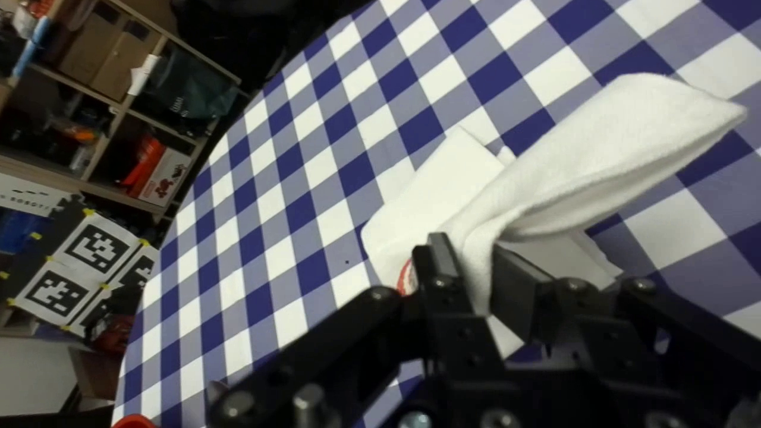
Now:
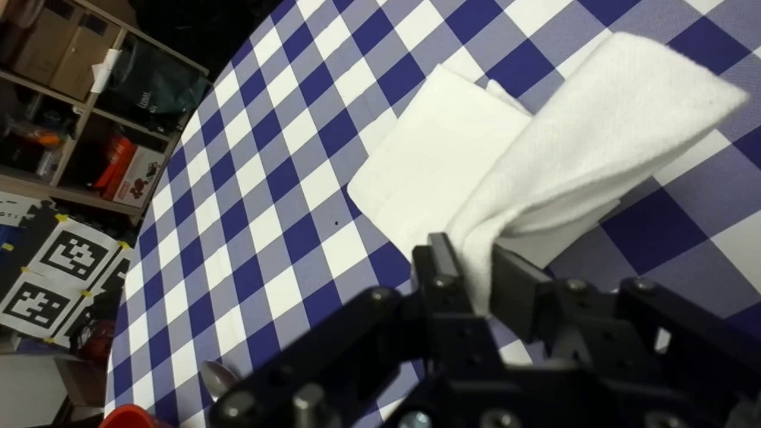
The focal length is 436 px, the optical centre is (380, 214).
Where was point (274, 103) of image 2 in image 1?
[299, 137]
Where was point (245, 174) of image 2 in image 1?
[265, 202]
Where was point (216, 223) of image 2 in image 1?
[234, 246]
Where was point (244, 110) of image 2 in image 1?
[270, 140]
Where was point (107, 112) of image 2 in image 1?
[141, 114]
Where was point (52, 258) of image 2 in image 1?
[76, 249]
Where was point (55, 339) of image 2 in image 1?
[71, 328]
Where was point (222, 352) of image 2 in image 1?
[228, 372]
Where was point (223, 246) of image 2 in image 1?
[239, 269]
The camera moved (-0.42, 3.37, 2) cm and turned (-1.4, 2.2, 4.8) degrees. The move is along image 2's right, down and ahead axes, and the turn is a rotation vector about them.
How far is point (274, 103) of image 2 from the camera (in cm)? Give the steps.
Match in image 1: (299, 137)
Lens distortion: small
Without the rotation = (299, 137) rotated by (1.4, -2.2, -4.8) degrees = (274, 133)
Disparity in y = 133 - 103 = 30 px
Pixels from centre = 133 - 214 = -81 px
Depth = (focal length · move down - pixels from centre · move ahead) / disparity = (436 · 3.37 - (-81) · 2) / 30 = (1469.32 - (-162)) / 30 = 1631.32 / 30 = 54.4 cm
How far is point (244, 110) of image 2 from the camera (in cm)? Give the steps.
Match in image 1: (270, 140)
Lens distortion: small
Without the rotation = (270, 140) rotated by (1.4, -2.2, -4.8) degrees = (245, 138)
Disparity in y = 138 - 110 = 28 px
Pixels from centre = 138 - 214 = -76 px
Depth = (focal length · move down - pixels from centre · move ahead) / disparity = (436 · 3.37 - (-76) · 2) / 28 = (1469.32 - (-152)) / 28 = 1621.32 / 28 = 57.9 cm
